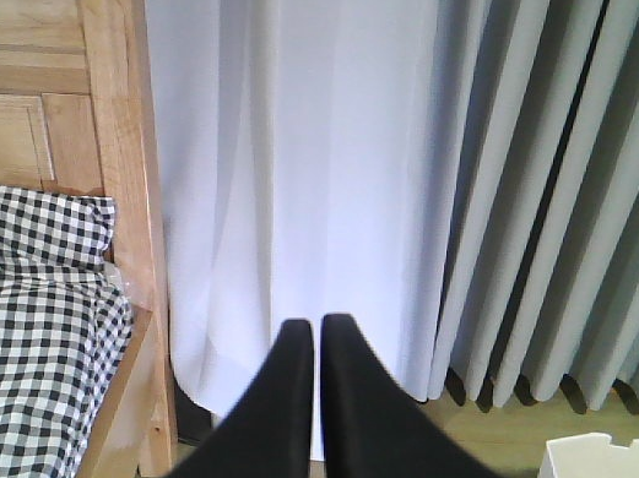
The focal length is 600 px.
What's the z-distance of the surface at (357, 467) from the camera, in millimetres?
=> I'd say 71 millimetres.
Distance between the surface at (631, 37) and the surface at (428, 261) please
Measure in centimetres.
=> It comes to 49.4 centimetres.
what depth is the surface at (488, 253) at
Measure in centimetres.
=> Approximately 118.9 centimetres.
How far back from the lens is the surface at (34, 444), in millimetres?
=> It's roughly 598 millimetres from the lens.
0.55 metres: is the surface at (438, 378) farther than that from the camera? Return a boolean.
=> True
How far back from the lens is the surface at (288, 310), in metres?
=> It's about 0.993 metres away.
